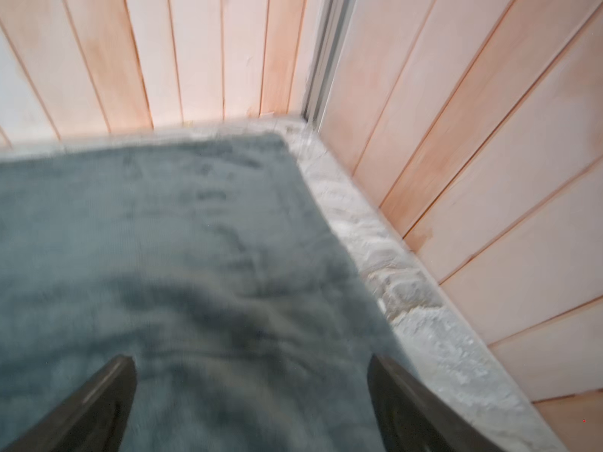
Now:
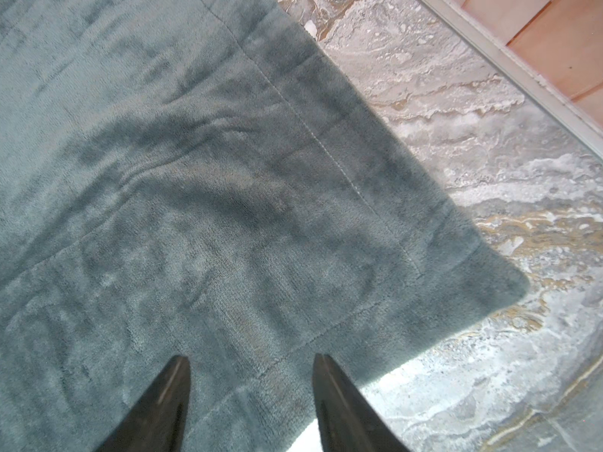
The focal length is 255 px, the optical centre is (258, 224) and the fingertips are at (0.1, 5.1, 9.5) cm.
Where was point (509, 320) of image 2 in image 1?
out of view
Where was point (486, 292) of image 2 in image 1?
out of view
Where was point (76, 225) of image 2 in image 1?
[66, 371]
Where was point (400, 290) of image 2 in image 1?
out of view
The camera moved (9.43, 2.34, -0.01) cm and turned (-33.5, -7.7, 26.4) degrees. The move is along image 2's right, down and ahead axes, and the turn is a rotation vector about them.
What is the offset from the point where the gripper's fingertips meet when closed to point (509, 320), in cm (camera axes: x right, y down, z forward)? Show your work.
In image 1: out of view, so can't triangulate
Estimated depth ~ 16.9 cm
Right of the camera ~ 16.8 cm
Down from the camera ~ 5.9 cm
Offset = (right, down, depth) - fingertips = (16.8, 5.9, 16.9) - (0.1, 5.1, 9.5) = (16.7, 0.8, 7.4) cm
Between the fingers? no
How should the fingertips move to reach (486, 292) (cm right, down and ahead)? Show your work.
In image 1: out of view, so can't triangulate
Estimated depth ~ 17.2 cm
Right of the camera ~ 15.5 cm
Down from the camera ~ 4.3 cm
Offset = (right, down, depth) - fingertips = (15.5, 4.3, 17.2) - (0.1, 5.1, 9.5) = (15.4, -0.8, 7.7) cm
Between the fingers? no
